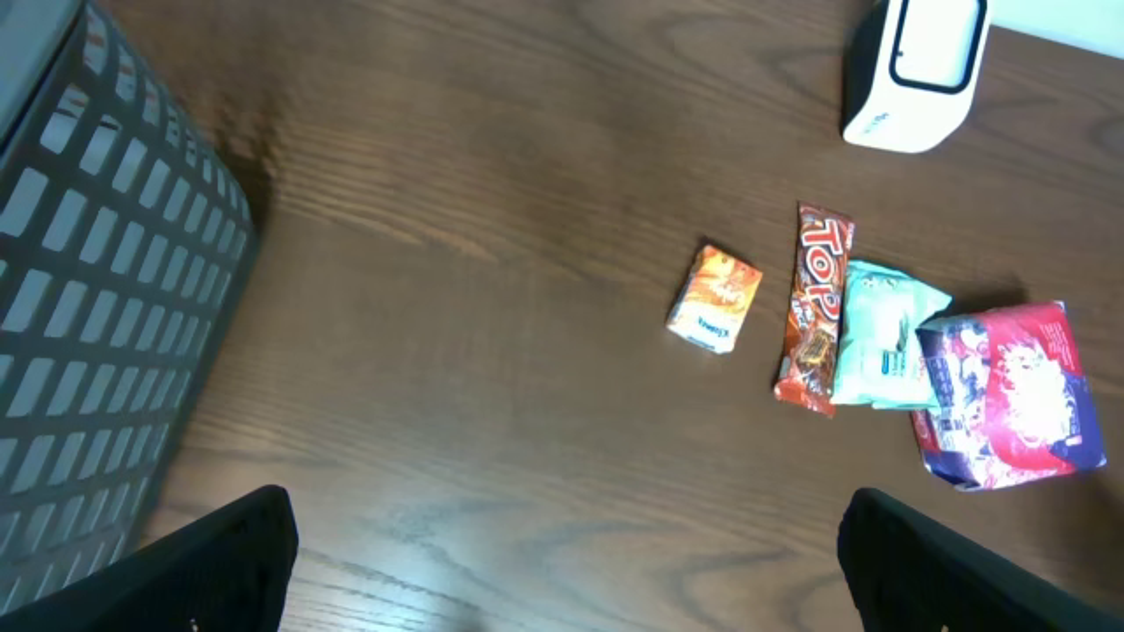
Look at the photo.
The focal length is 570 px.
Of the two upright gridlines in a rule-of-thirds overlay, which one, left or right, is closer to the crinkly pink-and-purple plastic packet at pixel (1008, 432)?
Answer:
right
If a visual-servo error is the crinkly pink-and-purple plastic packet at pixel (1008, 432)'s pixel position minus the orange packet at pixel (715, 297)'s, does the x part of that error point left or right?
Answer:
right
Suppose a life-size photo of the crinkly pink-and-purple plastic packet at pixel (1008, 432) is scaled to the real-world size of the orange packet at pixel (715, 297). Does it get reduced?
Answer:
yes
